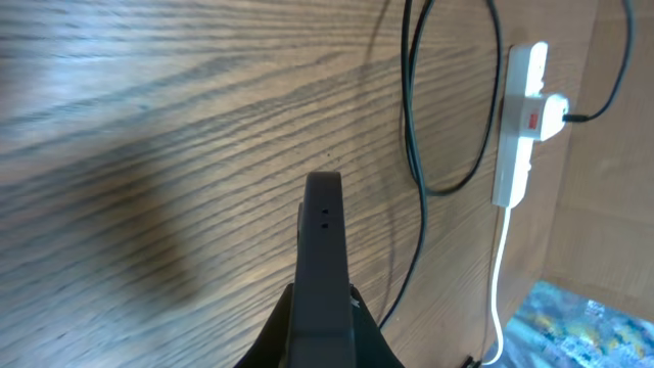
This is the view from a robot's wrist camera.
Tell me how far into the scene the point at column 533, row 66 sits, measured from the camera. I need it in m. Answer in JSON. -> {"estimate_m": 0.38}
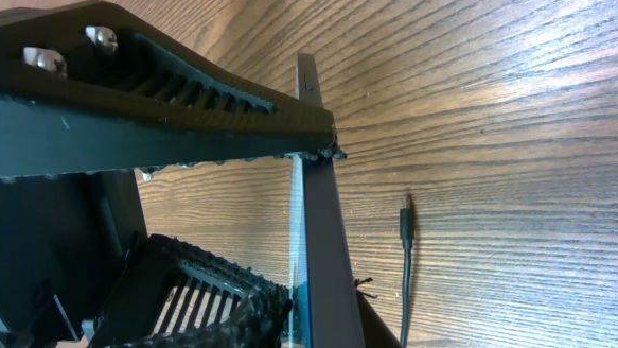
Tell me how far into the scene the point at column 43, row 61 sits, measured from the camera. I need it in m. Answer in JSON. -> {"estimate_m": 0.06}
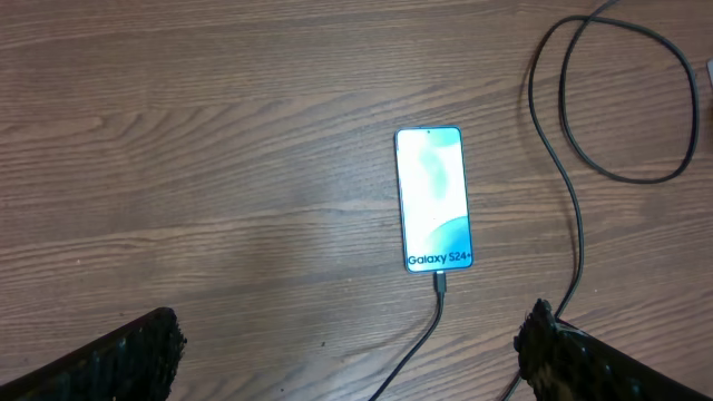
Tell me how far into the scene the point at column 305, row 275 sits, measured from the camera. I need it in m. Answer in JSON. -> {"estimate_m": 0.38}
